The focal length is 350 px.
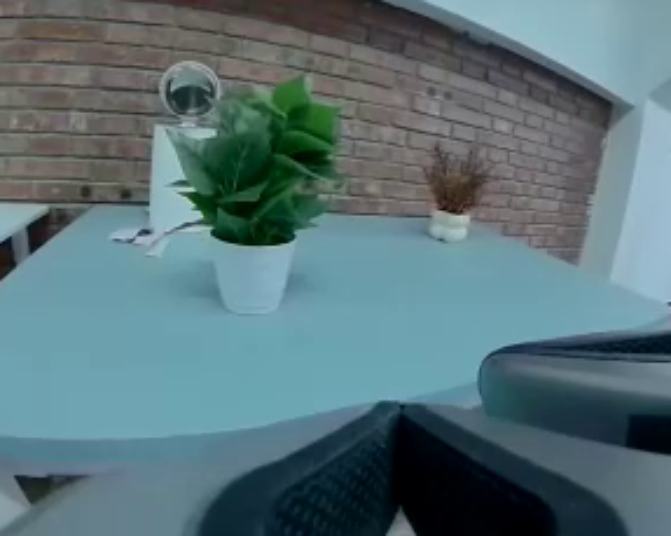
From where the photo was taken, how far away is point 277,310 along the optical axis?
1.509 feet

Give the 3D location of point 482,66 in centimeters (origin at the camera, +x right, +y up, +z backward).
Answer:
(50.2, 70.6, -104.4)

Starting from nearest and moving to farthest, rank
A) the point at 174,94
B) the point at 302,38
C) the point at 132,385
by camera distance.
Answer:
the point at 132,385 → the point at 174,94 → the point at 302,38

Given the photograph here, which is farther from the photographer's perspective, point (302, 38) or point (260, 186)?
point (302, 38)

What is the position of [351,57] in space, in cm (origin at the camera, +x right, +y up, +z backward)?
(3.4, 60.7, -91.6)

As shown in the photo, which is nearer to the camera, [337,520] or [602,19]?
[337,520]

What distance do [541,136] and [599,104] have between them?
1.569 feet

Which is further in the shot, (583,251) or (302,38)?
(583,251)

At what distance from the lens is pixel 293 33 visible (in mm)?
846

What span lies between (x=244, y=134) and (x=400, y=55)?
2.846ft

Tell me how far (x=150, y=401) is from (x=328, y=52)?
3.116 ft

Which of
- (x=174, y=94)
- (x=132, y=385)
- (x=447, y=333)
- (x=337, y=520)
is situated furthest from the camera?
(x=174, y=94)

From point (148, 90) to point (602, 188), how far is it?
6.324 ft

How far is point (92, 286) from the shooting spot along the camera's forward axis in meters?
0.446

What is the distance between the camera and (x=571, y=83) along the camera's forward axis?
46.69 inches

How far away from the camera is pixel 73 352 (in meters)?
0.318

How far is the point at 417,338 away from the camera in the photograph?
42.2 cm

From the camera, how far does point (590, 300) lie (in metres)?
0.574

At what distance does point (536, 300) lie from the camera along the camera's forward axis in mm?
562

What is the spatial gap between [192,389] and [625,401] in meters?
0.316

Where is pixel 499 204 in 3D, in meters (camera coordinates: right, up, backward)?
(0.641, 0.245, -1.272)

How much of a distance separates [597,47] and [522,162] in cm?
60.2

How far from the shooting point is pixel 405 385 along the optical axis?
338 millimetres
